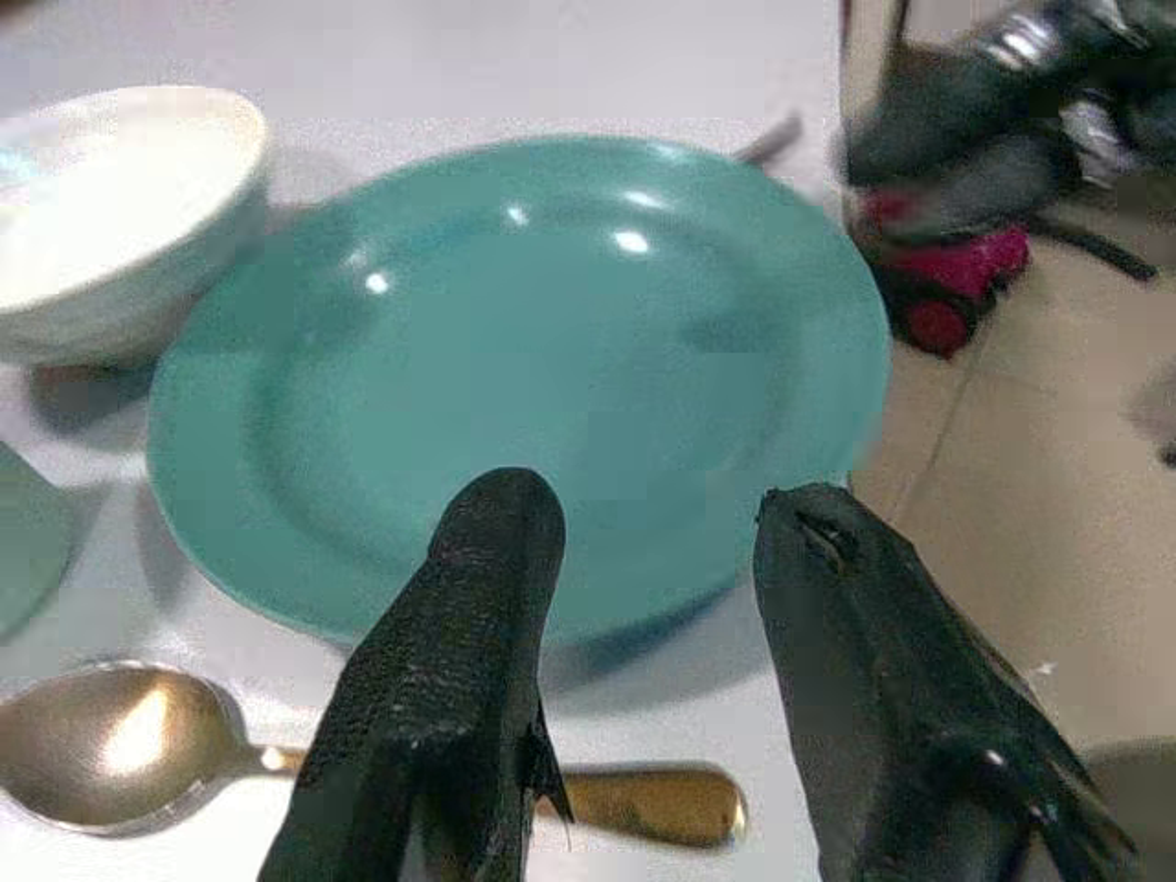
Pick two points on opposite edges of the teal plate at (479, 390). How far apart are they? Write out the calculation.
Physical size ≈ 21.3 cm
Endpoints: (153, 390), (882, 390)
Size in pixels = 882 - 153 = 729 px
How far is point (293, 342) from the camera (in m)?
0.258
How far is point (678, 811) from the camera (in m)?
0.166
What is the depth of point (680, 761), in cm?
17.2
